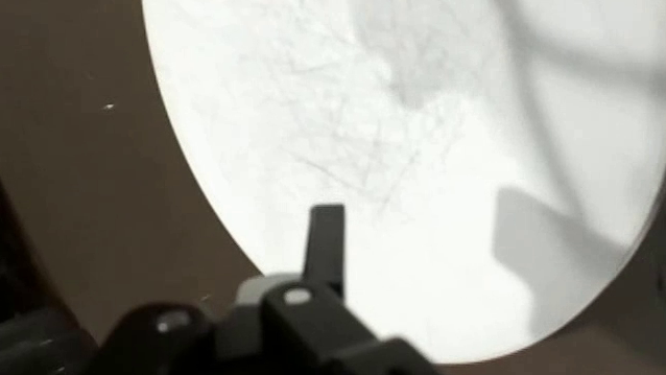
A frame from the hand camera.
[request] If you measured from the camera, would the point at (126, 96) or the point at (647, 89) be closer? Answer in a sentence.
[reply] That would be the point at (647, 89).
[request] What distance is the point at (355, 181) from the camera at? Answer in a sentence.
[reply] The depth is 0.256 m.
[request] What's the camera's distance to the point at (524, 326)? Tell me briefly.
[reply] About 0.220 m.
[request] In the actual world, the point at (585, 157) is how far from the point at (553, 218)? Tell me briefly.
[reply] Best guess: 0.021 m.
